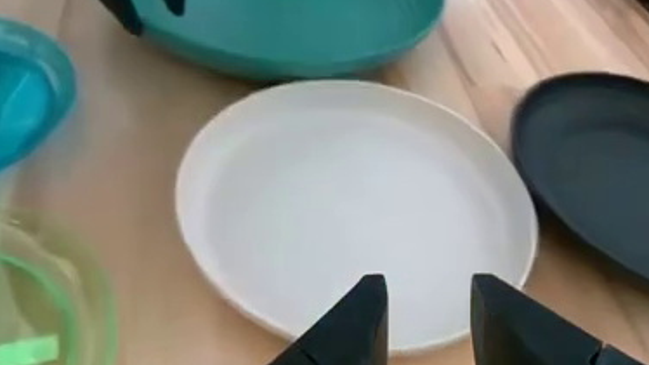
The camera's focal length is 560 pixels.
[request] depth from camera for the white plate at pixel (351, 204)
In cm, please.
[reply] The camera is 31.3 centimetres from the white plate at pixel (351, 204).
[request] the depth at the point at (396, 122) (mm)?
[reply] Depth: 360 millimetres.
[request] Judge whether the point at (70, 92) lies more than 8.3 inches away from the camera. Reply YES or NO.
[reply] YES
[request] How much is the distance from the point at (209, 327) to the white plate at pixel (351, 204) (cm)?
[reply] 10.4 centimetres
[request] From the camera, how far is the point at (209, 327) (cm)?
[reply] Approximately 25.2 centimetres.
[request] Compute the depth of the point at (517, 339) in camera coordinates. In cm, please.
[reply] I'd estimate 7.8 centimetres.
